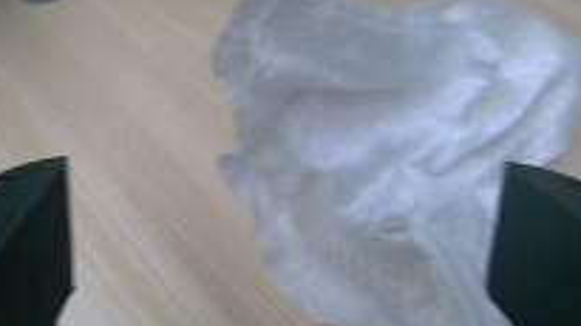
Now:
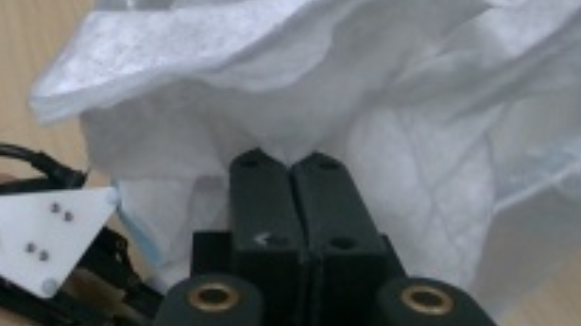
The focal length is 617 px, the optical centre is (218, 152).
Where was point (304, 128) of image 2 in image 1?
moved
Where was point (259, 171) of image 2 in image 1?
moved
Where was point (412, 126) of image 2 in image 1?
moved
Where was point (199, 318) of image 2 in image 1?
on the gripper
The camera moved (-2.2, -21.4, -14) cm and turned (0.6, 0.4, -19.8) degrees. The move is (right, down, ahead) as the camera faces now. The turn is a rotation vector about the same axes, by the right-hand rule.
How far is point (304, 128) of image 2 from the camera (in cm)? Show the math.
Match in image 1: it moved, so can't triangulate
Depth by eye ≈ 11.5 cm
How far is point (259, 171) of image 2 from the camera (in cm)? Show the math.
Match in image 1: it moved, so can't triangulate
Depth by eye ≈ 10.1 cm
